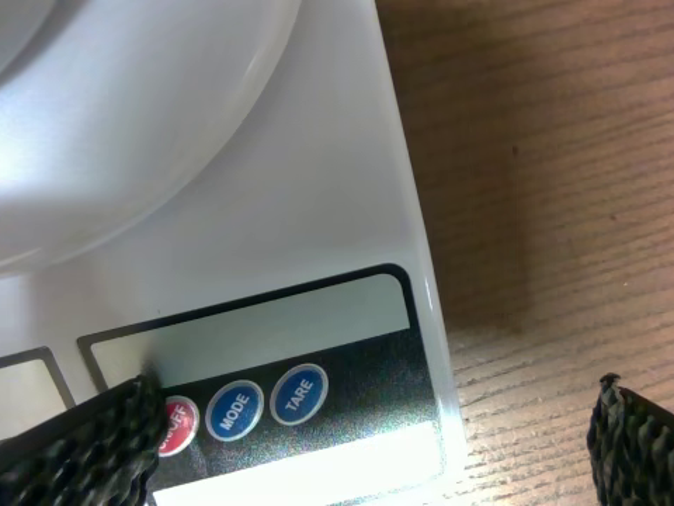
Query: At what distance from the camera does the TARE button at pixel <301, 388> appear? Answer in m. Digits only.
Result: 0.098
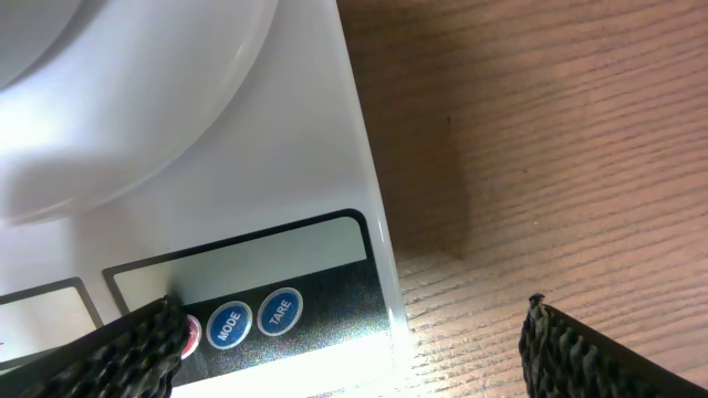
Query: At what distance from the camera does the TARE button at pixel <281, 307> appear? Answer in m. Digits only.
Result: 0.098
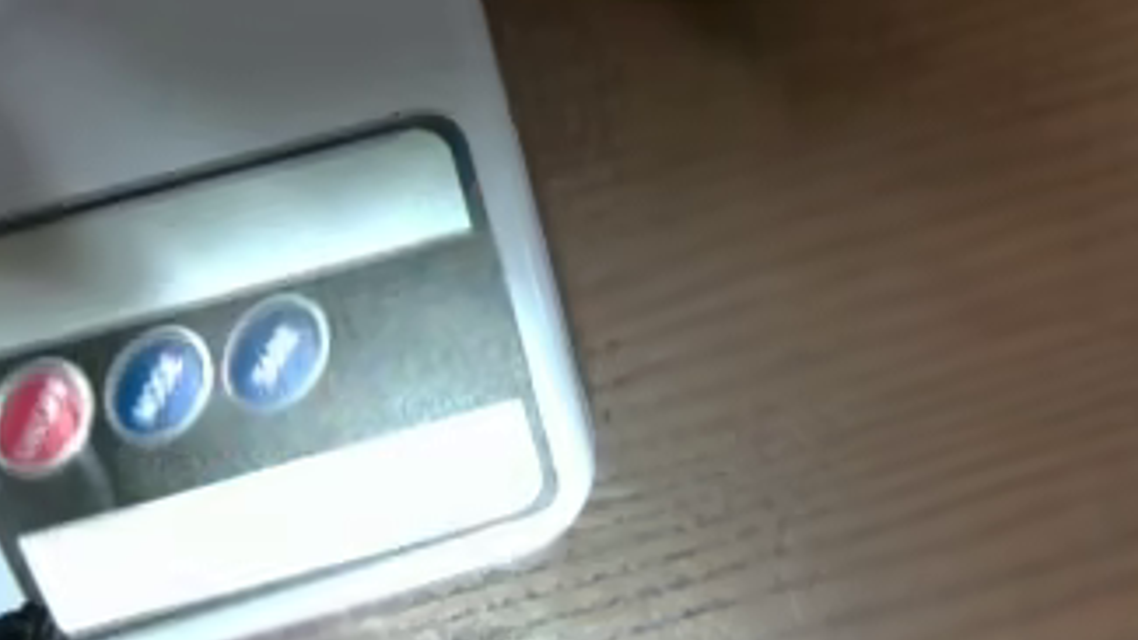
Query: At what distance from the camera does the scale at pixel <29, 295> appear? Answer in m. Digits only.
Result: 0.129
